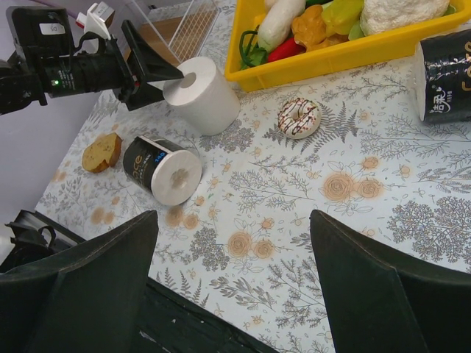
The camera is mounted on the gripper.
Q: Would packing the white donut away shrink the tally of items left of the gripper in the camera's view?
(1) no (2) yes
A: (1) no
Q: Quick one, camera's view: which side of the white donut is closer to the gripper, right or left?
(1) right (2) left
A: (2) left
